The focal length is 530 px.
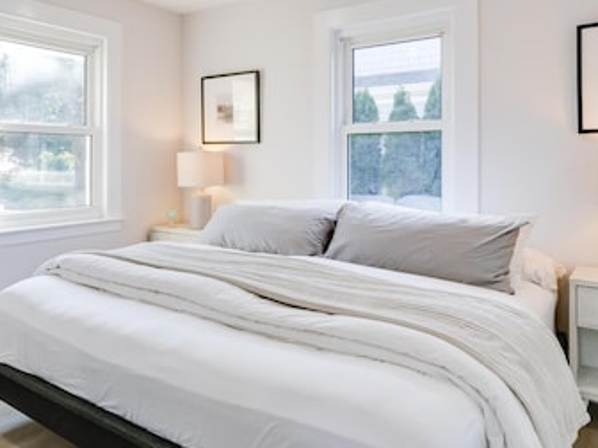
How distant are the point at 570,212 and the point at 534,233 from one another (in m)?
0.20

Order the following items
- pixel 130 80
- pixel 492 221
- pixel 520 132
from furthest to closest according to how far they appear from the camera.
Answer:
1. pixel 130 80
2. pixel 520 132
3. pixel 492 221

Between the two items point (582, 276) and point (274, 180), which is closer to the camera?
point (582, 276)

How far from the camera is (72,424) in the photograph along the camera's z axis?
190 centimetres

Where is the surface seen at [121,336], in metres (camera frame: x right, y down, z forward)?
(-0.61, 0.39, 1.81)

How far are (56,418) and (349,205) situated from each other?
1802 mm

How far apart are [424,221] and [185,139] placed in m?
2.32

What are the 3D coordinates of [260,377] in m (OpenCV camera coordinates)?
(-0.12, 0.42, 1.53)

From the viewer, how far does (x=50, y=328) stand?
198 centimetres

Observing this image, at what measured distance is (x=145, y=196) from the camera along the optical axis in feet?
13.3

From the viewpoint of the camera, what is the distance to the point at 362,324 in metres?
1.67

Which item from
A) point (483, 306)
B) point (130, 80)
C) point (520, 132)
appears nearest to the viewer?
point (483, 306)

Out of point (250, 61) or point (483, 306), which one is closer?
point (483, 306)

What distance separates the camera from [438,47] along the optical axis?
338 centimetres

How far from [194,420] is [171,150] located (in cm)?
301

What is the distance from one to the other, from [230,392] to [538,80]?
2.41m

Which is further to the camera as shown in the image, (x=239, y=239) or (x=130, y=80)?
(x=130, y=80)

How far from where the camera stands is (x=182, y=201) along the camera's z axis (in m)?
4.39

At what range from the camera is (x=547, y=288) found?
9.02 ft

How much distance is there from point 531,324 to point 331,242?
1.09 m

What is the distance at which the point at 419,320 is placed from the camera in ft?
5.67

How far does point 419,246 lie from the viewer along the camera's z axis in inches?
103

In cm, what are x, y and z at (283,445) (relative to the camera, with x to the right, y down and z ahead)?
(-5, 56, 144)
